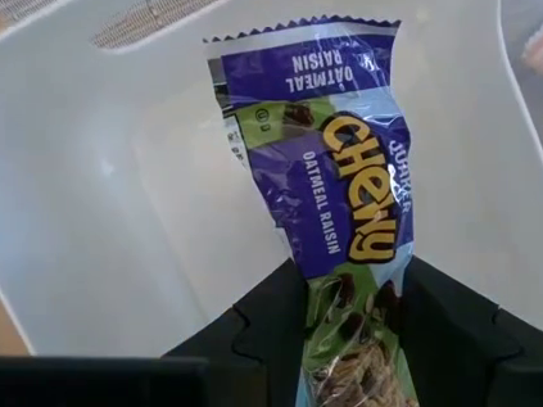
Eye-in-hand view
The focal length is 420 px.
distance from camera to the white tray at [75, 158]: 187 mm
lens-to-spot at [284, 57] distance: 80 mm
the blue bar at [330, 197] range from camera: 82 mm
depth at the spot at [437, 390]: 72 mm
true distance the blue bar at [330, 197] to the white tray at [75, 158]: 144 mm
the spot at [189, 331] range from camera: 189 mm
